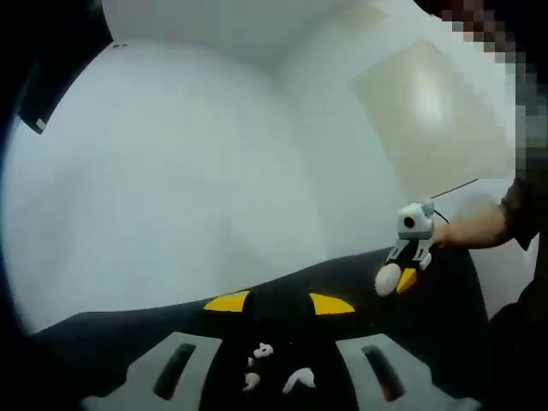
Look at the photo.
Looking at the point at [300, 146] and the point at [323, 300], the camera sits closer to the point at [323, 300].
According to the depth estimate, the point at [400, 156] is 64.5 centimetres from the camera.
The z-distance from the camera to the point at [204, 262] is 59.7 centimetres.
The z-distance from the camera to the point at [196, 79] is 77.2 centimetres.
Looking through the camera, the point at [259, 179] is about 84.9 centimetres away.
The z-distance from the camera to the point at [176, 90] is 68.5 centimetres.
